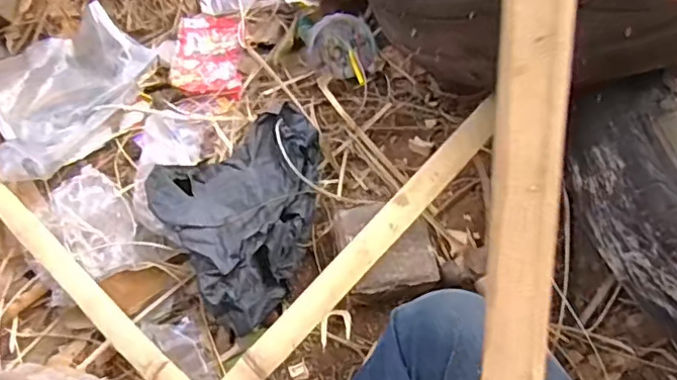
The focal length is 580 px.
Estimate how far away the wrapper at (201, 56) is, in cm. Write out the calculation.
Opposite edges: (206, 15), (206, 94)
Real size ≈ 11.7 cm
Size in pixels = 94 - 15 = 79 px
Distance from the camera = focal length · real size / size in pixels = 580 · 11.7 / 79 = 85.9 cm
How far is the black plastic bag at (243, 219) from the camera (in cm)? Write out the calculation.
Opposite edges: (155, 165), (252, 332)
Real size ≈ 22.4 cm
Size in pixels = √((252 - 155)² + (332 - 165)²) = 193 px
Distance from the camera = focal length · real size / size in pixels = 580 · 22.4 / 193 = 67.3 cm
